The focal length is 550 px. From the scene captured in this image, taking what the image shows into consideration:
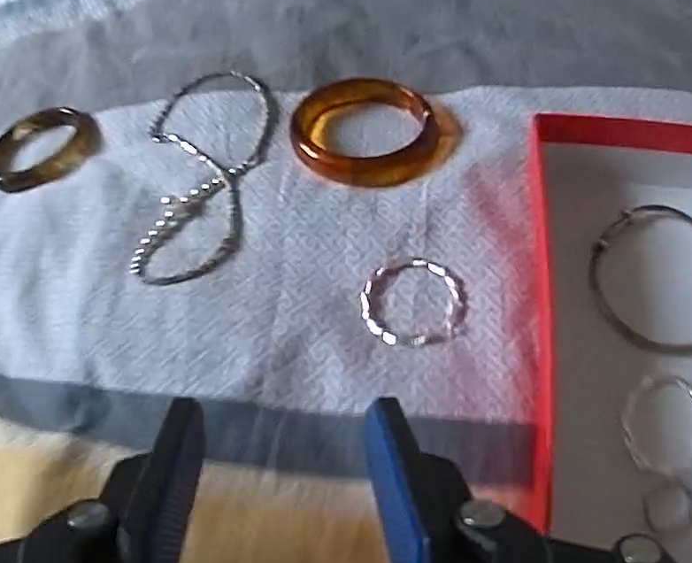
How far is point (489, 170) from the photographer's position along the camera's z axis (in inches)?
9.62

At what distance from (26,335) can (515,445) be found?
0.707 ft

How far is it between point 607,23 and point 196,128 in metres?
0.277

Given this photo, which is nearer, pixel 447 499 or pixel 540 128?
pixel 447 499

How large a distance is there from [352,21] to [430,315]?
0.720ft

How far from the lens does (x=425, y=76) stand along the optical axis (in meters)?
0.290

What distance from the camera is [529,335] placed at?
19.9 centimetres

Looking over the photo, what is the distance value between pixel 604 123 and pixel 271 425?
0.183m

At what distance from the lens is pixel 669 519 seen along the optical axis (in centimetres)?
15.6

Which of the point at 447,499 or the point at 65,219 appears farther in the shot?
the point at 65,219

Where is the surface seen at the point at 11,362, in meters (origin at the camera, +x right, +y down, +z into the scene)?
(-0.154, 0.039, 0.215)

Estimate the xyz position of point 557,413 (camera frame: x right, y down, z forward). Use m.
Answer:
(0.077, 0.047, 0.183)

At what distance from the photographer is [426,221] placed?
23.3 centimetres

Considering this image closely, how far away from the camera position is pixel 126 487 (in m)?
0.081

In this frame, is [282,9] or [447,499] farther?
[282,9]

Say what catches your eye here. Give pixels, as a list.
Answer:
- silver chain necklace (204, 205)
- dark brown bangle (42, 148)
- amber bangle (365, 130)
- thin twisted silver bracelet (414, 304)

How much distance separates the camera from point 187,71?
320 mm

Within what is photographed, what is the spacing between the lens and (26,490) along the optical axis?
0.180 meters
